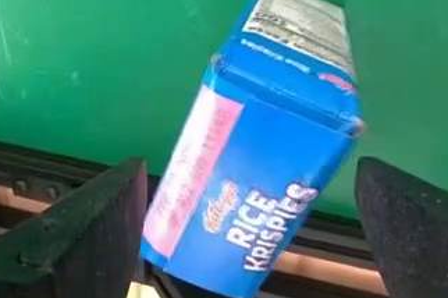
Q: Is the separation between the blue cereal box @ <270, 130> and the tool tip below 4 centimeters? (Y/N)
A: Y
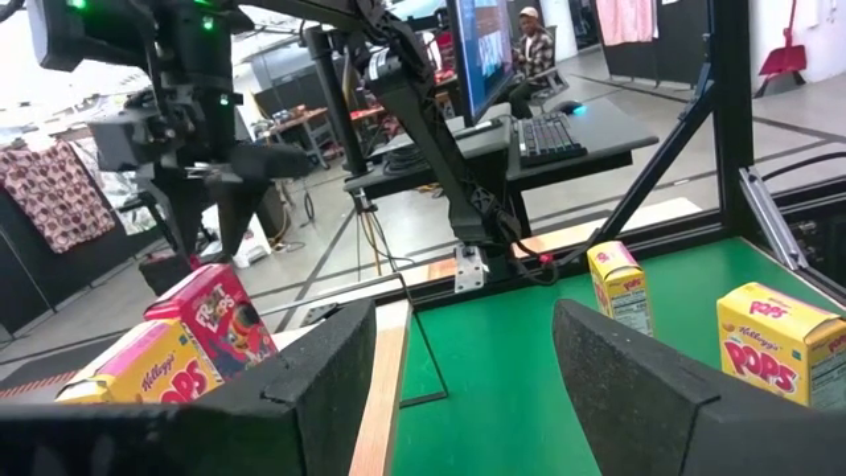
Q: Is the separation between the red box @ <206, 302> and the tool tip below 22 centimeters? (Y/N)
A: N
